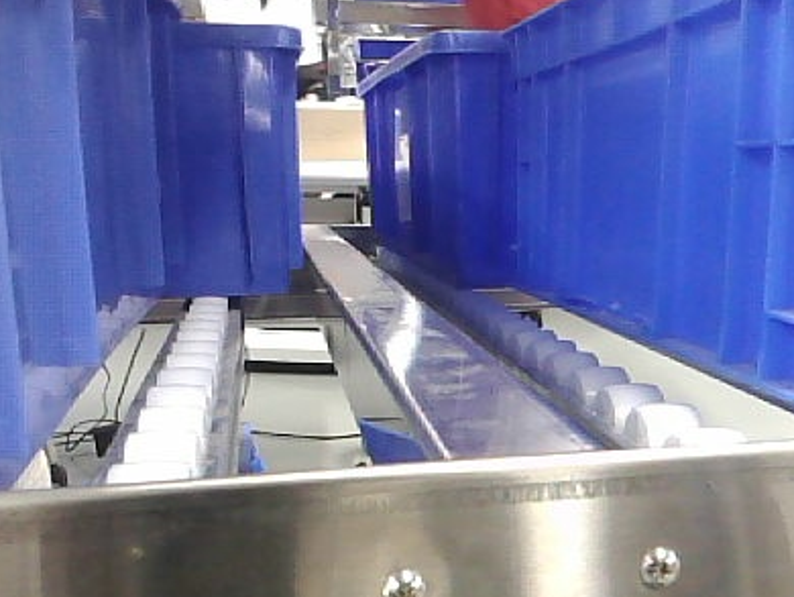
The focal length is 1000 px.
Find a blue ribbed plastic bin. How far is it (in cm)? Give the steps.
Location: (434, 106)
Edges: (431, 36), (445, 274)
Size in the image = √((445 - 431)² + (274 - 36)²) = 238 px
Real size ≈ 16.2 cm
Depth = focal length × real size / size in the image = 1000 × 16.2 / 238 = 68.1 cm
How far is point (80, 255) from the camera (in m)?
0.320
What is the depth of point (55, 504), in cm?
19.9
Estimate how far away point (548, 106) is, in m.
0.554
